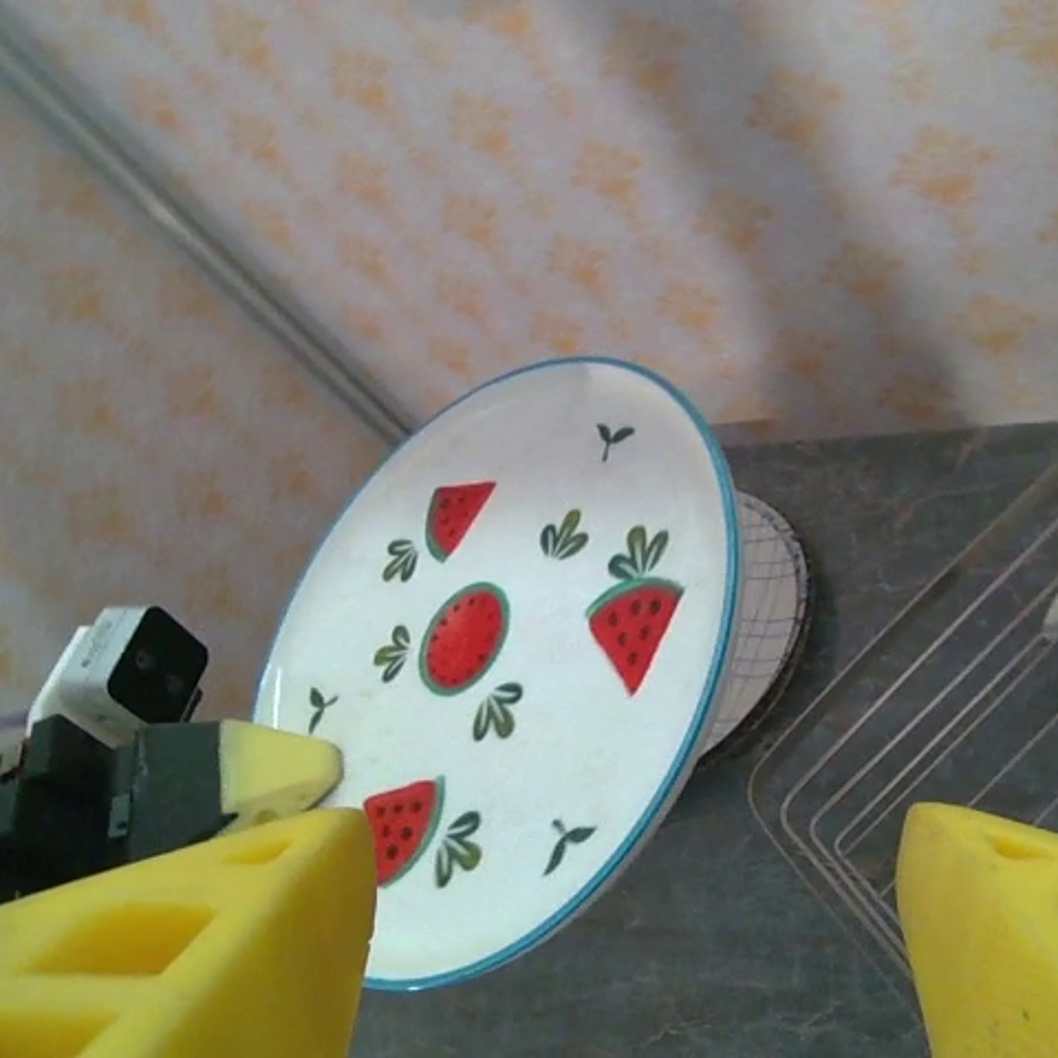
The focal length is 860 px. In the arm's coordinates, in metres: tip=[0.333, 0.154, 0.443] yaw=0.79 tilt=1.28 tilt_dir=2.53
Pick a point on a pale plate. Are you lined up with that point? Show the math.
Pale plate: at (527, 765)
Where the gripper would land if lowered vertically: below the image
Gap right in the image: about -0.091 m
Gap up in the image: about 0.083 m
Image right, in the arm's axes = (cos(yaw), sin(yaw)) = (cos(0.79), sin(0.79)) = (0.704, 0.710)
Image up, in the arm's axes = (-sin(yaw), cos(yaw)) = (-0.710, 0.704)
Move = gap right * image right + gap up * image up = -0.091 * (0.704, 0.710) + 0.083 * (-0.710, 0.704) = (-0.123, -0.006) m
Target = tip + move = (0.333, 0.154) + (-0.123, -0.006) = (0.210, 0.148) m
Length of the move = sqrt((-0.123)^2 + (-0.006)^2) = 0.123 m
Lined up (within 0.02 m)? 0.123 >= 0.02, so no
